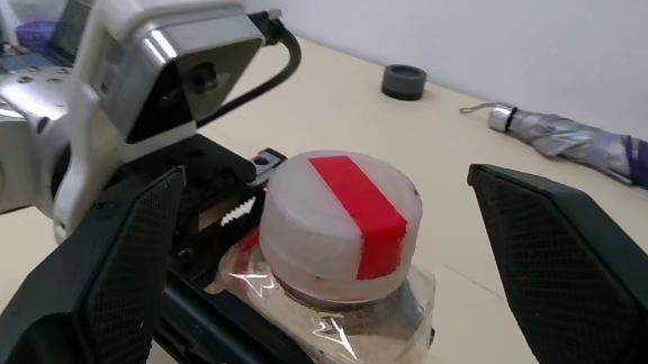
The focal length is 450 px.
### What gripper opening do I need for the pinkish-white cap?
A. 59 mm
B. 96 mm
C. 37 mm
C. 37 mm

